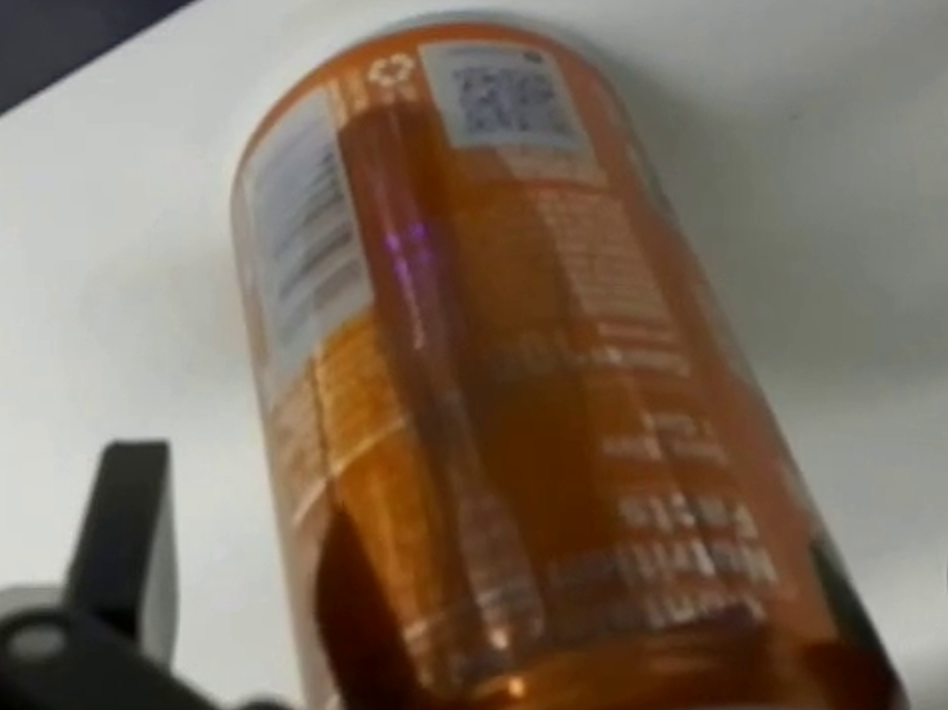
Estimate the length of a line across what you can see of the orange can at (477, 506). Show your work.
Real size ≈ 5.3 cm
Edge pixels: (293, 596), (748, 376)
Size in pixels = sqrt((748 - 293)^2 + (596 - 376)^2) = 505 px
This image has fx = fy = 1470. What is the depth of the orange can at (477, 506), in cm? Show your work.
Depth = focal length * real size / size in pixels = 1470 * 5.3 / 505 = 15.4 cm
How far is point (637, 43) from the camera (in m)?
0.192
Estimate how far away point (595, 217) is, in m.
0.162
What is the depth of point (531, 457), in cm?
13.8
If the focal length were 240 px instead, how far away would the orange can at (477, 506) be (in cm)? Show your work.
Depth = focal length * real size / size in pixels = 240 * 5.3 / 505 = 2.5 cm
